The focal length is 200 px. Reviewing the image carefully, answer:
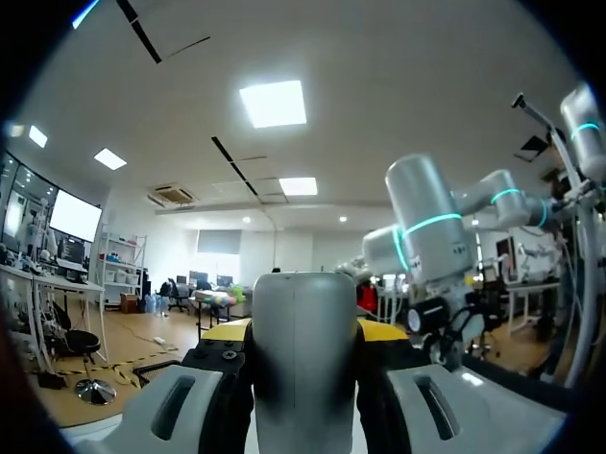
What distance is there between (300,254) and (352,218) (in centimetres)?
153.3

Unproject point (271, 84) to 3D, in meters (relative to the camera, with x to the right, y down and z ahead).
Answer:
(-0.288, -1.267, 1.471)

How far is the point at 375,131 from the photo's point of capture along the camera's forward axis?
210.7cm

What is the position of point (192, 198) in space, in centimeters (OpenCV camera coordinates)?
(-236.7, -63.4, 387.9)

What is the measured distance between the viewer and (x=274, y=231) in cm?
511.0

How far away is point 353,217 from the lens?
14.968ft

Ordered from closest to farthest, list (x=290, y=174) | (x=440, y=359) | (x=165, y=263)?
(x=440, y=359) < (x=290, y=174) < (x=165, y=263)

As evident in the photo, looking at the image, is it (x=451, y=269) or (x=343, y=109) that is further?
(x=343, y=109)

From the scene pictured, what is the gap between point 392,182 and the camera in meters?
0.28

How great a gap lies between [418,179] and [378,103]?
6.424ft

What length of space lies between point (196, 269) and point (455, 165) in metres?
6.19

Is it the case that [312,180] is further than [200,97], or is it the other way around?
[312,180]

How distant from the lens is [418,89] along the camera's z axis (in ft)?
4.58

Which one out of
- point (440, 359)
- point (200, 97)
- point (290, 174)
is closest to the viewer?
point (440, 359)

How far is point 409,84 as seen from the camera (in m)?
1.37

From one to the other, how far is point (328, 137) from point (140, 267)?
15.655 feet

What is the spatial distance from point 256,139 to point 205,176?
1.33 m

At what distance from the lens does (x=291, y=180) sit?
329.2 cm

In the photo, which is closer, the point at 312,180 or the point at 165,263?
the point at 312,180

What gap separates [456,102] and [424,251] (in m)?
2.29

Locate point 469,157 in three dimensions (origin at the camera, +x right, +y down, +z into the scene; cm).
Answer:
(245.8, -106.8, 214.6)

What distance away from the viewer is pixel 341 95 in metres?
1.65

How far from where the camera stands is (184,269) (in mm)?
5111
